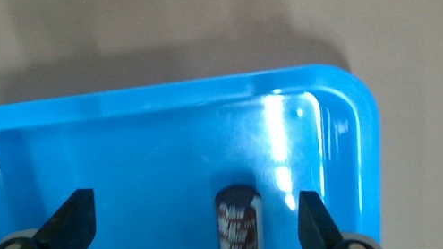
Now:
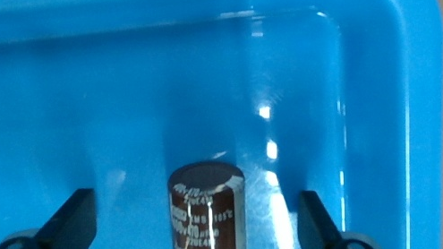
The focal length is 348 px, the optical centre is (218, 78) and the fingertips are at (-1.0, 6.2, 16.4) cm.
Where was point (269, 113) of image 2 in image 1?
[276, 154]
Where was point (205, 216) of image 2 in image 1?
[239, 223]
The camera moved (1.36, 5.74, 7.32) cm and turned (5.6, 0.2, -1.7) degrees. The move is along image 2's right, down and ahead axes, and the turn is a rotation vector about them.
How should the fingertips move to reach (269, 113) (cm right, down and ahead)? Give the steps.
Same point in image 1: (276, 154)
Lens distortion: small
Without the rotation = (276, 154) rotated by (-5.6, -0.2, 1.7) degrees = (273, 192)
Shift in y = 192 - 113 = 79 px
Pixels from centre = 192 - 78 = 114 px
Depth = (focal length × move down - pixels from centre × move ahead) / shift = (348 × 5.74 - 114 × 7.32) / 79 = (1997.52 - 834.48) / 79 = 1163.04 / 79 = 14.7 cm
Right of the camera = (x - centre x) × depth / focal length = (269 - 218) × 14.7 / 348 = 2.2 cm
Down from the camera = (y - centre y) × depth / focal length = (113 - 78) × 14.7 / 348 = 1.5 cm
From the fingertips = (right, down, depth) - fingertips = (2.2, 1.5, 14.7) - (-1.0, 6.2, 16.4) = (3.2, -4.7, -1.7) cm
Is that point where the fingertips would close? no
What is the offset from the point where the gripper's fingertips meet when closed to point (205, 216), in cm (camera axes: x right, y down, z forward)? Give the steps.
Same point in image 1: (239, 223)
Lens distortion: small
Without the rotation = (239, 223) rotated by (-5.6, -0.2, 1.7) degrees = (234, 265)
Shift in y = 265 - 216 = 49 px
Pixels from centre = 265 - 78 = 187 px
Depth = (focal length × move down - pixels from centre × move ahead) / shift = (348 × 5.74 - 187 × 7.32) / 49 = (1997.52 - 1368.84) / 49 = 628.68 / 49 = 12.8 cm
Right of the camera = (x - centre x) × depth / focal length = (205 - 218) × 12.8 / 348 = -0.5 cm
Down from the camera = (y - centre y) × depth / focal length = (216 - 78) × 12.8 / 348 = 5.1 cm
From the fingertips = (right, down, depth) - fingertips = (-0.5, 5.1, 12.8) - (-1.0, 6.2, 16.4) = (0.5, -1.1, -3.6) cm
Is that point where the fingertips would close? maybe
